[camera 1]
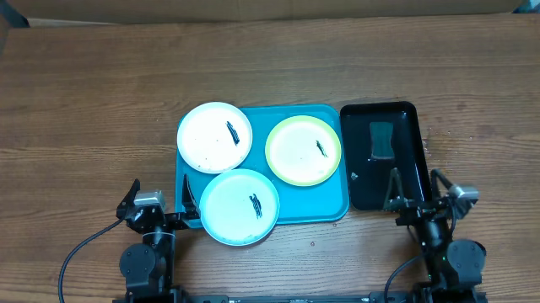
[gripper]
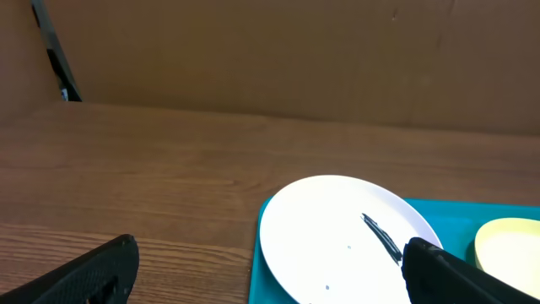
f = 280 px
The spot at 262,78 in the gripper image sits 0.575 meters from the camera.
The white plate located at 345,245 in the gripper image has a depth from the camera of 0.301 meters.
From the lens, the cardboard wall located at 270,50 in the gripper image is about 0.542 meters away.
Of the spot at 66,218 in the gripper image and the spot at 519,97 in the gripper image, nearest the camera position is the spot at 66,218 in the gripper image.
